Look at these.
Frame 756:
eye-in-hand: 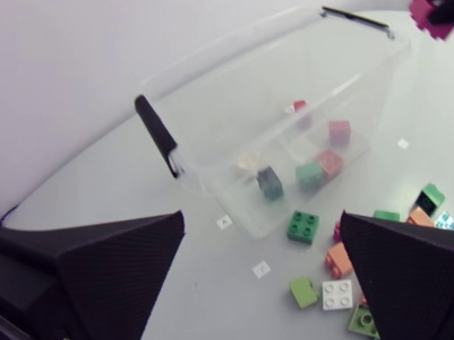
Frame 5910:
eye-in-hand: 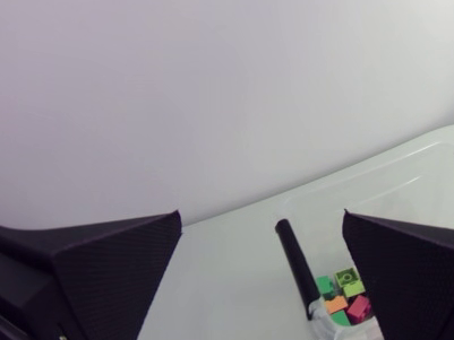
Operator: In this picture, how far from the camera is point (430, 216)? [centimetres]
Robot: Around 31.8 centimetres.
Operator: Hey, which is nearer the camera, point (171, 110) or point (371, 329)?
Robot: Point (371, 329).
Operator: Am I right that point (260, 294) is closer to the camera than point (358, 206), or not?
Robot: No.
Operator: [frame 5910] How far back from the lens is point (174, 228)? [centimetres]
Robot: Around 10.2 centimetres.
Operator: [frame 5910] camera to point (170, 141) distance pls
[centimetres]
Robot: Around 53.2 centimetres.
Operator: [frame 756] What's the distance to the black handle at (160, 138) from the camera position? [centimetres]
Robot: Around 19.6 centimetres.
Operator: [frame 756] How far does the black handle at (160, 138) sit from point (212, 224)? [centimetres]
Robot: Around 18.3 centimetres.
